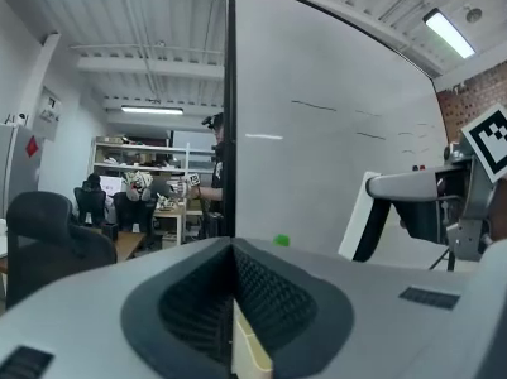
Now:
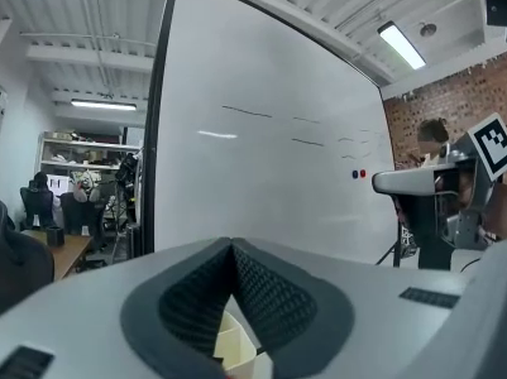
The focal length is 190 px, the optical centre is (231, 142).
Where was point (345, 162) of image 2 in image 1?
[406, 157]
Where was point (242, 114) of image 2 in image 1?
[308, 108]
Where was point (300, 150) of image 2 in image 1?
[363, 144]
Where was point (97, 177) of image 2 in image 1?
[149, 178]
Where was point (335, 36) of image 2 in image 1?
[380, 27]
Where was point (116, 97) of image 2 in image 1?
[164, 103]
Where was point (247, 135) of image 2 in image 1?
[314, 129]
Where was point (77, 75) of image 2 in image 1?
[126, 83]
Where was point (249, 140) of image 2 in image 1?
[317, 134]
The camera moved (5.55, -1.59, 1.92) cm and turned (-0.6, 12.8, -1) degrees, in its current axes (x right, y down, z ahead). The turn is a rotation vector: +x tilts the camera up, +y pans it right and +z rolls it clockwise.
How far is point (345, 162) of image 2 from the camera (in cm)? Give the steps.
Same point in image 1: (406, 157)
Lens distortion: too large to triangulate
Depth ≈ 59.0 cm
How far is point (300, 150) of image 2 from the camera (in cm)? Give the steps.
Same point in image 1: (363, 144)
Lens distortion: too large to triangulate
Depth ≈ 47.5 cm
